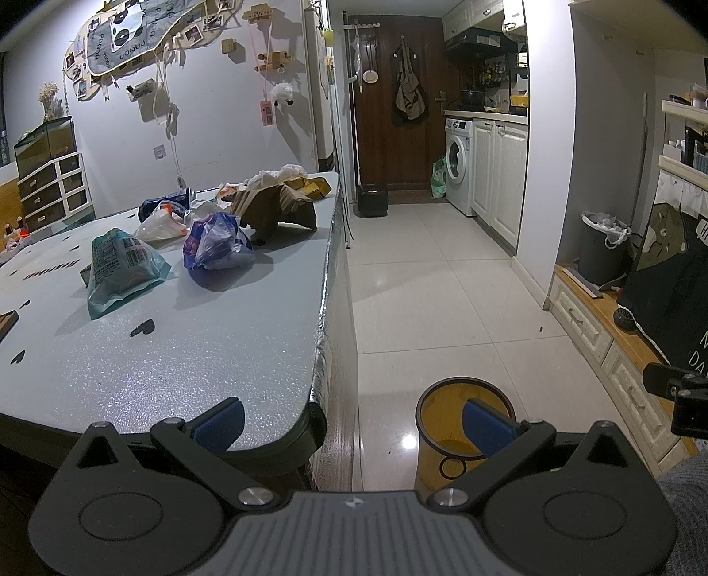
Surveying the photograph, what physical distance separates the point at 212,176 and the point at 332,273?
3.777 ft

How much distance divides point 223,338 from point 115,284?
18.3 centimetres

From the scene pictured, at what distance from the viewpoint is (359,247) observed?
2170 millimetres

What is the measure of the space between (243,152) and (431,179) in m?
2.483

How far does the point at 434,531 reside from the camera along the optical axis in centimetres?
5.0

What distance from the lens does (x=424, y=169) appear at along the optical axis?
306.2 cm

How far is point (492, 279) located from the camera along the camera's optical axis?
1.732 meters

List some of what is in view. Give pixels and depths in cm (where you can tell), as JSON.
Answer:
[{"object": "purple bag", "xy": [219, 241], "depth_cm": 28.7}, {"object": "teal bag", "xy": [121, 270], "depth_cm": 29.4}, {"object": "brown paper bag", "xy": [278, 208], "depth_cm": 36.5}, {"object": "grey speckled table", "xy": [199, 354], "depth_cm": 21.5}, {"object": "clear bag", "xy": [162, 223]}]

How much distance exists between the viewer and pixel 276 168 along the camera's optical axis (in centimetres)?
117.2

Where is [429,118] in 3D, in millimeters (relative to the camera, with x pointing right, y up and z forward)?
(752, 2012, 2747)

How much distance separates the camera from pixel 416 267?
1.884 metres

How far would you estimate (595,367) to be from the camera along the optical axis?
1087 mm

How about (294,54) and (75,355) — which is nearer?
(75,355)

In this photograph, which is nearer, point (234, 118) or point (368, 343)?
point (234, 118)

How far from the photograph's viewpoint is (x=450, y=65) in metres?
2.413

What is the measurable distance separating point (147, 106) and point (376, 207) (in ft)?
6.474

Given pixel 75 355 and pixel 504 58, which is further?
pixel 504 58

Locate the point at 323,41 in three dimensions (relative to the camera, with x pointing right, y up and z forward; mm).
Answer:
(-132, 1260, 1073)
